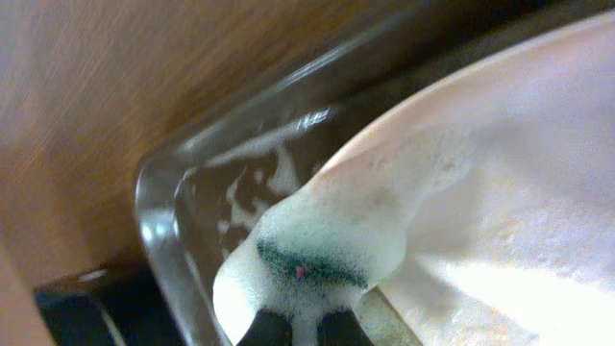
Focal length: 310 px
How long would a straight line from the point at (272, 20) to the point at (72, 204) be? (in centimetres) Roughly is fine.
27
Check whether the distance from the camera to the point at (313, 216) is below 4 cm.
nope
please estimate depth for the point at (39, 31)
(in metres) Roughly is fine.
0.20
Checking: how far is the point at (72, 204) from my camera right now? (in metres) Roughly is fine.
0.27
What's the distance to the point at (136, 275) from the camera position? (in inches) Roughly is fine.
7
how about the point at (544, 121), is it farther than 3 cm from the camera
yep
